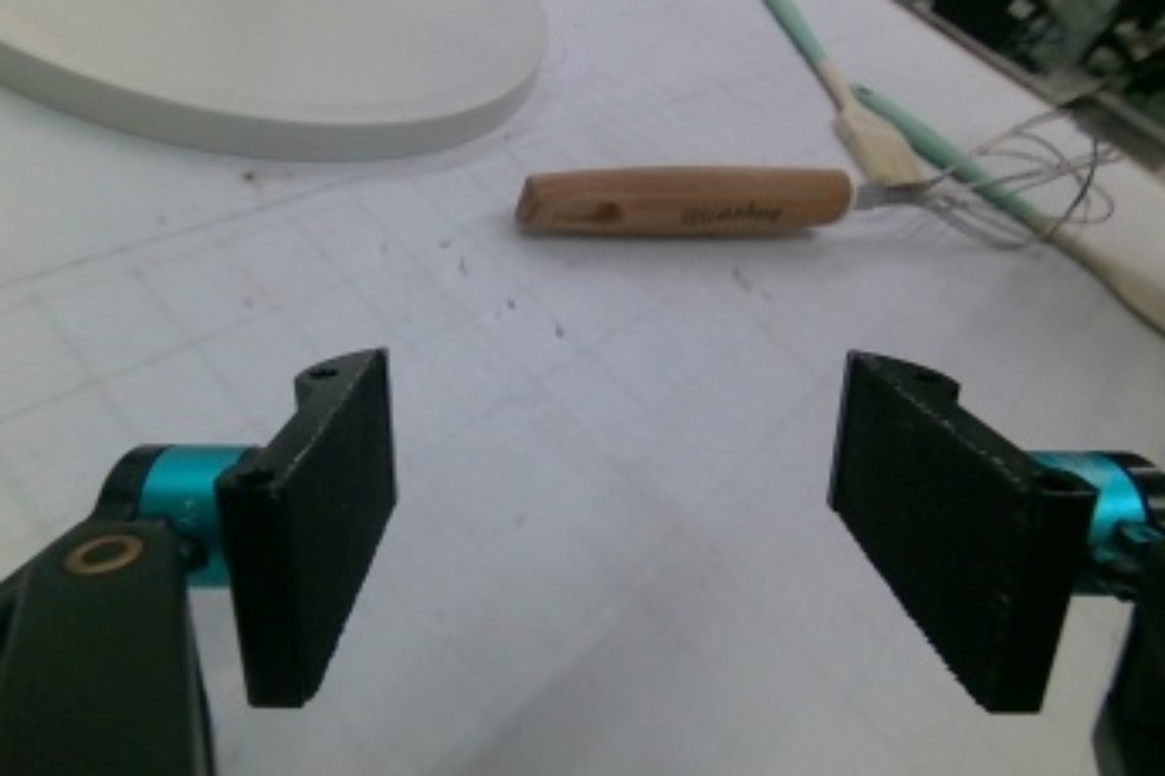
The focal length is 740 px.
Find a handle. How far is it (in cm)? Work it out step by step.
Location: (695, 201)
Edges: (684, 167), (684, 232)
Apparent size = 232 - 167 = 65 px
Physical size: about 1.9 cm
Distance from the camera = focal length * physical size / apparent size = 740 * 1.9 / 65 = 21.6 cm
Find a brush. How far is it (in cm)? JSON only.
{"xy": [875, 144], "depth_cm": 32.5}
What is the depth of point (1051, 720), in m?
0.17
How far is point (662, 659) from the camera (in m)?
0.14
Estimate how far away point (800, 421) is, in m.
0.20
